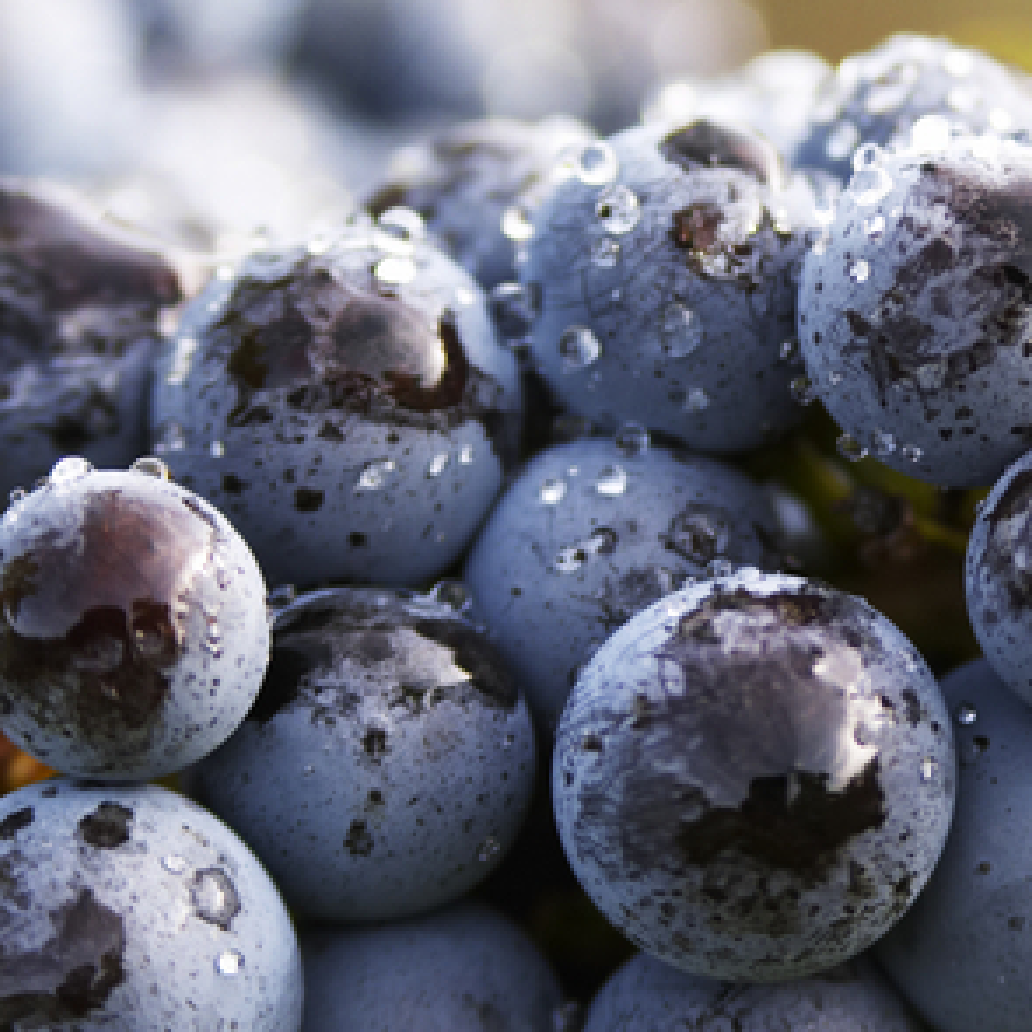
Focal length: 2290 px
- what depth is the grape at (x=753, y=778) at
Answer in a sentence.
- It's roughly 8 centimeters from the lens.
